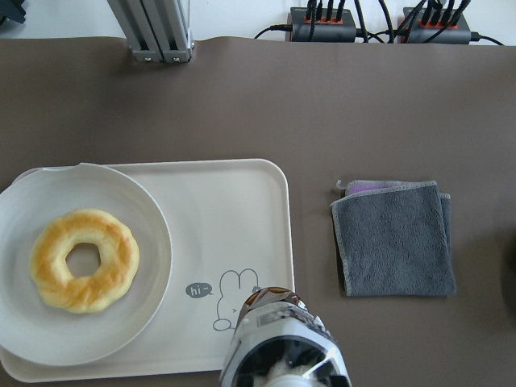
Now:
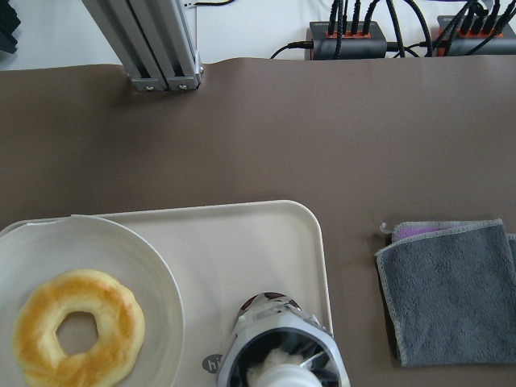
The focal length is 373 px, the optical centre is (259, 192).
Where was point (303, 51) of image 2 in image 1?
[284, 33]
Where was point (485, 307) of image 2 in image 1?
[418, 251]
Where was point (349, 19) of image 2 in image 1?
[324, 6]
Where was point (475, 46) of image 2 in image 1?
[431, 35]
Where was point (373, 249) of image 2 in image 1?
[330, 201]
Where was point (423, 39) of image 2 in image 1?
[387, 28]
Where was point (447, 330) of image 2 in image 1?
[385, 268]
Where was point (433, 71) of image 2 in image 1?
[390, 56]
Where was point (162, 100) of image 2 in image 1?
[157, 70]
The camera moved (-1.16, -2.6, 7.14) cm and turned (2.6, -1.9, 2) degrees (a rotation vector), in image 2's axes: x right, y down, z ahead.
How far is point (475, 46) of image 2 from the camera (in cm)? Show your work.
Same point in image 1: (431, 35)
Lens distortion: small
With the camera's turn undone = (431, 35) rotated by (-2.6, 1.9, -2) degrees = (438, 46)
Shift in x = 438 − 475 = -37 px
Pixels from centre = 438 − 259 = 179 px
Depth = (focal length × move right − pixels from centre × move ahead) ÷ shift = (373 × (-1.16) − 179 × 7.14) ÷ (-37) = (-432.68 − 1278.06) ÷ (-37) = -1710.74 ÷ (-37) = 46.2 cm
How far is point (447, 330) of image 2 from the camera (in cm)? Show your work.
Same point in image 1: (385, 268)
Lens distortion: small
With the camera's turn undone = (385, 268) rotated by (-2.6, 1.9, -2) degrees = (403, 282)
Shift in y = 282 − 330 = -48 px
Pixels from centre = 282 − 192 = 90 px
Depth = (focal length × move down − pixels from centre × move ahead) ÷ shift = (373 × (-2.6) − 90 × 7.14) ÷ (-48) = (-969.8 − 642.6) ÷ (-48) = -1612.4 ÷ (-48) = 33.6 cm
